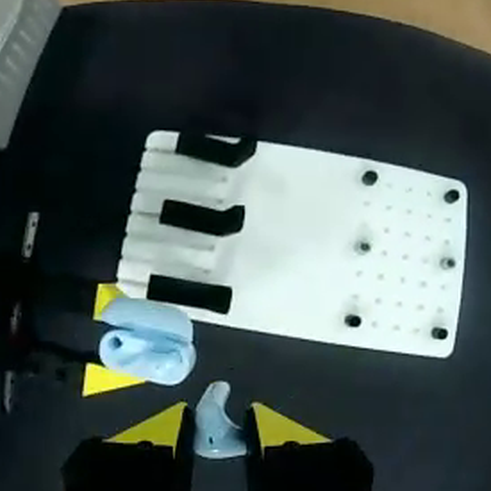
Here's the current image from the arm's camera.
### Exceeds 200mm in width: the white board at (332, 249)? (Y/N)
N

